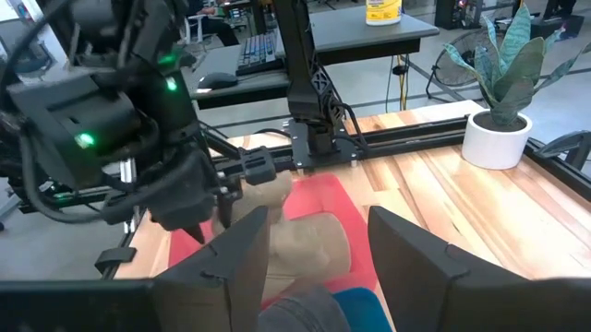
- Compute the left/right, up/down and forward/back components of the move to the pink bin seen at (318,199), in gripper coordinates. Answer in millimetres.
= right by 31; down by 168; forward by 351
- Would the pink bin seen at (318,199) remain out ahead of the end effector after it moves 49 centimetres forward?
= No
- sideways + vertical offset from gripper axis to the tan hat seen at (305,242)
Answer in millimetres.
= right by 3; down by 137
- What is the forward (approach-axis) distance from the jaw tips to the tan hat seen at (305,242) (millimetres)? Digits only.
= 184
